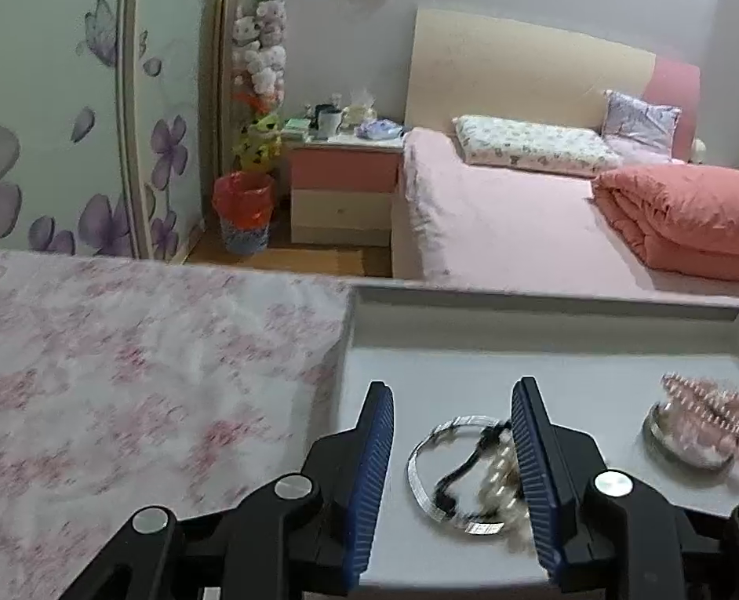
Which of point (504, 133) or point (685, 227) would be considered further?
point (504, 133)

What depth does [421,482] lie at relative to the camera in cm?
22.7

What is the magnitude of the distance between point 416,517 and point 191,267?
0.28 m

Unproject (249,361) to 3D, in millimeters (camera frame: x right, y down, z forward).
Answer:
(-77, 39, 301)

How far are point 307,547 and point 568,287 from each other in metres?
1.06

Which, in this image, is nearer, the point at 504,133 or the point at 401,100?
the point at 504,133

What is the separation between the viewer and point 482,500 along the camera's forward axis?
21.5cm

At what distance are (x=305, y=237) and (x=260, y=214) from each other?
240 mm

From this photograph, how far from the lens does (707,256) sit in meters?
1.05

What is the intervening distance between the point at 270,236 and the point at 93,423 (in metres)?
1.94

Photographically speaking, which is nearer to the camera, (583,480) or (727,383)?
(583,480)

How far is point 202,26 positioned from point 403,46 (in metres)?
0.90

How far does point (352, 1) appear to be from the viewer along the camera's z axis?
1.84 metres

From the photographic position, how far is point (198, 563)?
0.07 meters

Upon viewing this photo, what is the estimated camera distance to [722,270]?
1062 mm

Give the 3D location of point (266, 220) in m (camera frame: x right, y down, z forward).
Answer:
(-0.431, -0.319, 1.953)

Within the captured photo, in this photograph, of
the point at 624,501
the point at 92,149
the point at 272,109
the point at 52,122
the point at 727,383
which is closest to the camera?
the point at 624,501

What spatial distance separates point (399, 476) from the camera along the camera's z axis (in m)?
0.23

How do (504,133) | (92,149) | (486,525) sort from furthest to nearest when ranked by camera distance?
(504,133)
(92,149)
(486,525)

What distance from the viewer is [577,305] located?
1.065 ft

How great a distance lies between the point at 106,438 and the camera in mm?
234

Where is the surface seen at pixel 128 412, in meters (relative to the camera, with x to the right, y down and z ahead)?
(-0.143, 0.066, 0.253)

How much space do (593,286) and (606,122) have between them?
132.5cm
